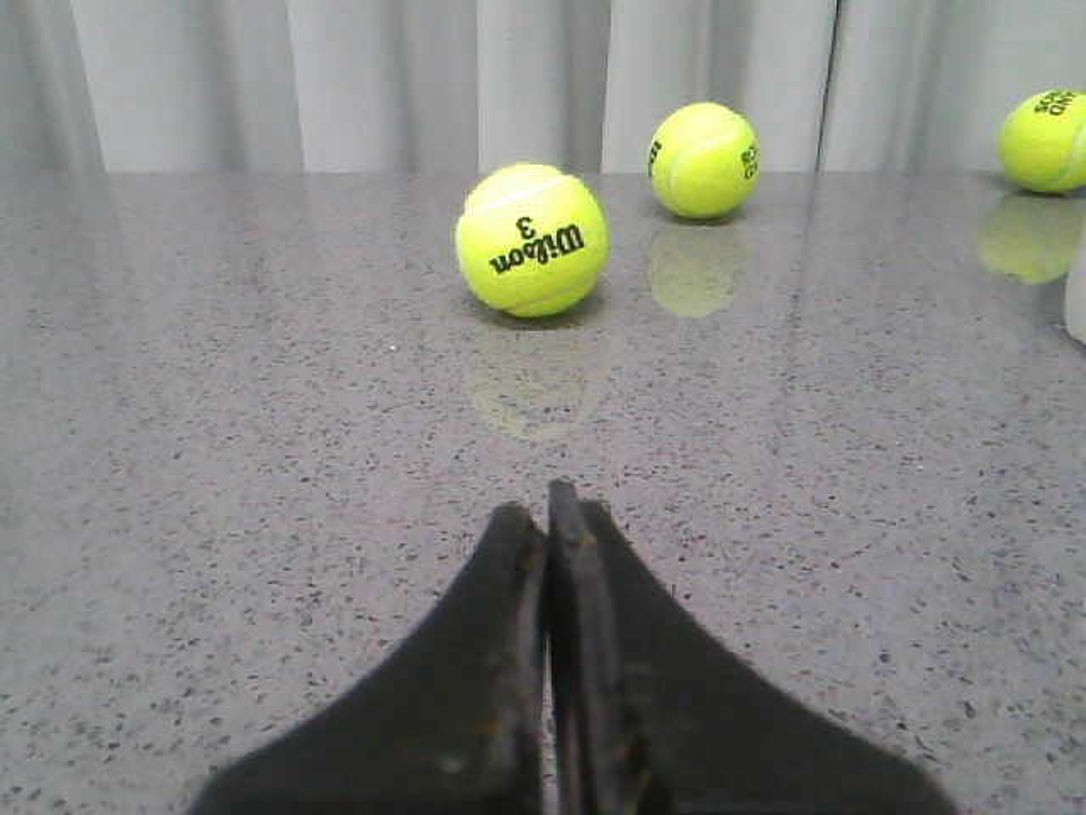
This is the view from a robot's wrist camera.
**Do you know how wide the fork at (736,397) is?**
I can't find the fork in this picture.

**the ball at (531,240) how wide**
6.7 cm

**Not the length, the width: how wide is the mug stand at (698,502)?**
I can't find the mug stand in this picture.

